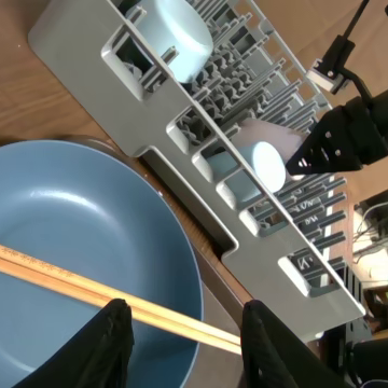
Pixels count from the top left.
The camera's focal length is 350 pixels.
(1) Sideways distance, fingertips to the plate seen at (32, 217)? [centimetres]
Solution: left by 11.7 cm
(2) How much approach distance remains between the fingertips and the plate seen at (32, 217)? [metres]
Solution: around 0.163 m
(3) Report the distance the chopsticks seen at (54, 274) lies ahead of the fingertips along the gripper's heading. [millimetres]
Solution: around 118 mm
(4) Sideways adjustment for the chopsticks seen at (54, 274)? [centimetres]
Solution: left by 8.8 cm
